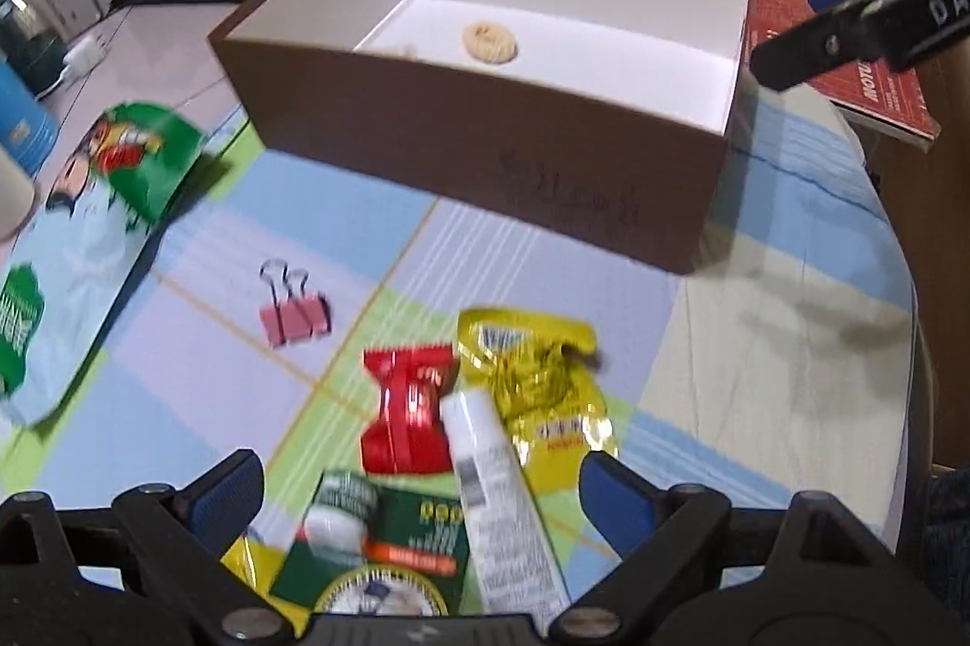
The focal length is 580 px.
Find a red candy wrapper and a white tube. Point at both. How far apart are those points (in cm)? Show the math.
Red candy wrapper: at (403, 442), depth ≈ 29.4 cm
White tube: at (519, 577), depth ≈ 25.4 cm
Difference in the image plane ≈ 8.2 cm
Depth difference = 29.4 − 25.4 = 4.0 cm
Total distance = √(difference in the image plane² + depth difference²) = √(8.2² + 4.0²) = 9.1 cm
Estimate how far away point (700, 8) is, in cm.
38.3
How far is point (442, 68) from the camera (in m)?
0.280
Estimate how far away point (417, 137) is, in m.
0.343
